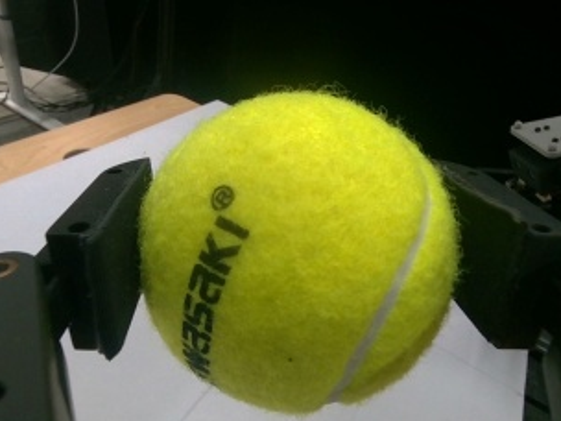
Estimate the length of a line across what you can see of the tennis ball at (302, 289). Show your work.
True size ≈ 6.4 cm
Edges: (288, 93), (311, 412)
Size in the image = √((311 − 288)² + (412 − 93)²) = 320 px
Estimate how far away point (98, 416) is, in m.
0.249
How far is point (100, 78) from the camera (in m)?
1.857
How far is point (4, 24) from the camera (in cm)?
166.1
